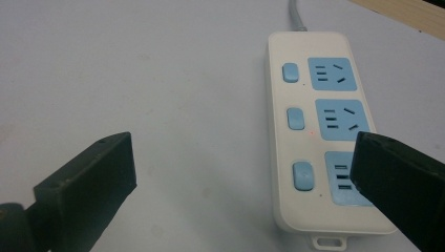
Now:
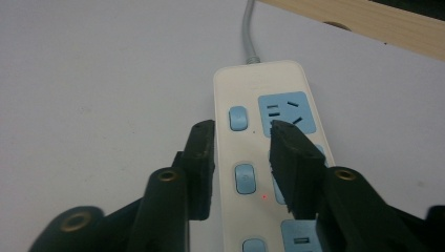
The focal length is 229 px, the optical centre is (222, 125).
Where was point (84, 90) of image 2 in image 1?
[143, 41]
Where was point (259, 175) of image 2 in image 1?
[308, 117]
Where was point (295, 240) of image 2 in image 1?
[336, 166]
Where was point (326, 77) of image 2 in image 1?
[363, 54]
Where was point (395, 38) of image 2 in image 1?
[429, 28]
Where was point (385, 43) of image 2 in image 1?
[420, 31]
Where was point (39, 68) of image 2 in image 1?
[100, 17]
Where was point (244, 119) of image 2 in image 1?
[295, 73]
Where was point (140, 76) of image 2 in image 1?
[194, 34]
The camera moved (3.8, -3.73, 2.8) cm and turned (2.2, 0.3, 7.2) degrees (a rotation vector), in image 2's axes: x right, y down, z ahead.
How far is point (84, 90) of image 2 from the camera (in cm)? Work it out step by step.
Same point in image 1: (143, 41)
Lens distortion: small
Without the rotation = (143, 41) rotated by (-2.2, -0.3, -7.2) degrees = (133, 61)
Shift in x = 133 − 84 = 49 px
Pixels from centre = 133 − 222 = -89 px
Depth = (focal length × move right − pixels from centre × move ahead) ÷ shift = (229 × 3.8 − (-89) × 2.8) ÷ 49 = (870.2 − (-249.2)) ÷ 49 = 1119.4 ÷ 49 = 22.8 cm
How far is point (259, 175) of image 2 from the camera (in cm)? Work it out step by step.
Same point in image 1: (308, 117)
Lens distortion: small
Without the rotation = (308, 117) rotated by (-2.2, -0.3, -7.2) degrees = (305, 115)
Shift in y = 115 − 175 = -60 px
Pixels from centre = 115 − 125 = -10 px
Depth = (focal length × move down − pixels from centre × move ahead) ÷ shift = (229 × (-3.73) − (-10) × 2.8) ÷ (-60) = (-854.17 − (-28)) ÷ (-60) = -826.17 ÷ (-60) = 13.8 cm
